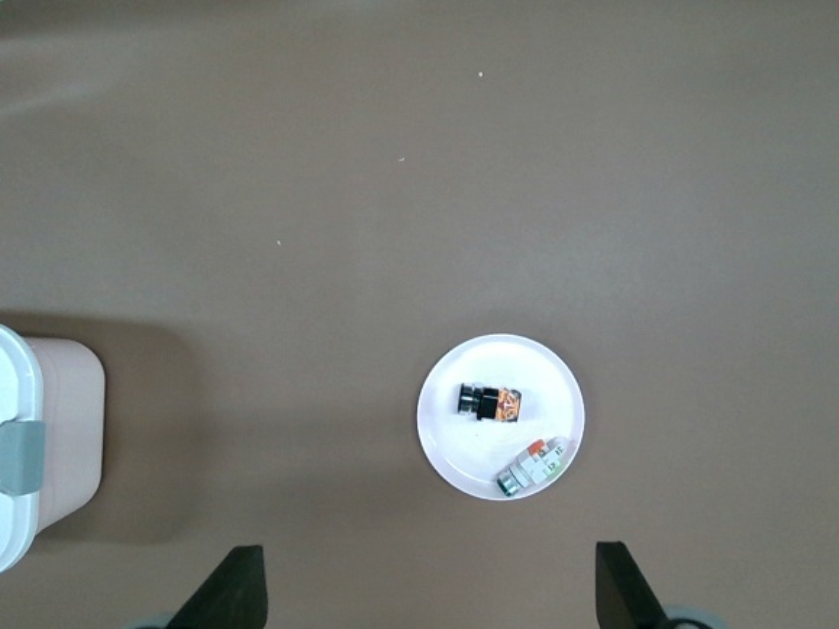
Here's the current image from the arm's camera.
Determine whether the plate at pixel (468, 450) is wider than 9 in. no
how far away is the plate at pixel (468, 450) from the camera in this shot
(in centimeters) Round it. About 63 cm from the camera.
